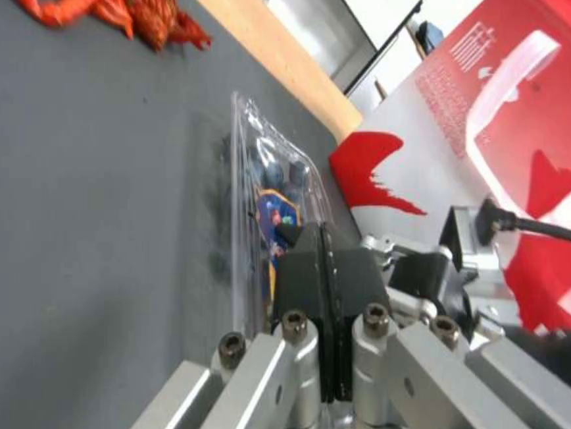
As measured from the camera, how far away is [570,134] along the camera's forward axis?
0.274 metres

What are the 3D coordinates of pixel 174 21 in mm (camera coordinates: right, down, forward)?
(-92, -121, 269)

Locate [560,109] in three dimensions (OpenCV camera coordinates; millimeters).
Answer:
(249, -71, 280)

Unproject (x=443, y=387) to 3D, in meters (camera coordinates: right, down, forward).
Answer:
(0.032, 0.026, 0.063)

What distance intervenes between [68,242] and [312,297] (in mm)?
116

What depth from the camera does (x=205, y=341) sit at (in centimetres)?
17.4

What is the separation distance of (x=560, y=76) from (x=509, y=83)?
4.4cm

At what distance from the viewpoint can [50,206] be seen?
0.146m

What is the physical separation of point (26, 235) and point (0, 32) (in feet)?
0.309

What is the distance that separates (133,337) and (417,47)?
3275mm

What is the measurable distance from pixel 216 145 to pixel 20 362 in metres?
0.182

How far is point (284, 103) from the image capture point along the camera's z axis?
452 mm

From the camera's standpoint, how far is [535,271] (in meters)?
0.301

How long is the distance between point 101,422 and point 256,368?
0.086 metres

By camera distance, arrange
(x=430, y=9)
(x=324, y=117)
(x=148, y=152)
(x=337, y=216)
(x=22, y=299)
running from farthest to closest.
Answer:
(x=430, y=9)
(x=324, y=117)
(x=337, y=216)
(x=148, y=152)
(x=22, y=299)

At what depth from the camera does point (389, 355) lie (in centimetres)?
8.0

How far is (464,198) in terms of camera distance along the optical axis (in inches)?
13.30

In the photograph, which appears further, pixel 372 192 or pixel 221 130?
pixel 372 192

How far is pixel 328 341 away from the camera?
92 millimetres

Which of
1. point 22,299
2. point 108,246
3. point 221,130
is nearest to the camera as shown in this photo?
point 22,299

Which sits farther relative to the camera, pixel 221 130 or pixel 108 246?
pixel 221 130

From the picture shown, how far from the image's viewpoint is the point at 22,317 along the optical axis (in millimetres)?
120

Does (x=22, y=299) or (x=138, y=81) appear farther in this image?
(x=138, y=81)
